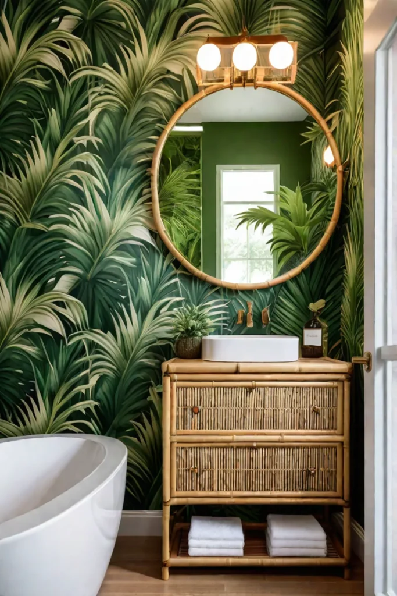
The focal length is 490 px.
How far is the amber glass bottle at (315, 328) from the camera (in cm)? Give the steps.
Edge pixels: (318, 300), (318, 357)
Real span ≈ 28.0 cm
Span in pixels = 357 − 300 = 57 px
Depth = focal length × real span ÷ span in pixels = 490 × 28.0 ÷ 57 = 240.7 cm
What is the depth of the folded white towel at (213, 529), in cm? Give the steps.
Edge pixels: (189, 527), (243, 529)
Real span ≈ 22.6 cm
Span in pixels = √((243 − 189)² + (529 − 527)²) = 54 px
Depth = focal length × real span ÷ span in pixels = 490 × 22.6 ÷ 54 = 205.1 cm
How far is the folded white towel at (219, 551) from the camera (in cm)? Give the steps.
Edge pixels: (188, 552), (243, 552)
Real span ≈ 23.1 cm
Span in pixels = 243 − 188 = 55 px
Depth = focal length × real span ÷ span in pixels = 490 × 23.1 ÷ 55 = 205.8 cm
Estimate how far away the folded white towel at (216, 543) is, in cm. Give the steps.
Edge pixels: (188, 542), (244, 545)
Real span ≈ 23.5 cm
Span in pixels = √((244 − 188)² + (545 − 542)²) = 56 px
Depth = focal length × real span ÷ span in pixels = 490 × 23.5 ÷ 56 = 205.6 cm
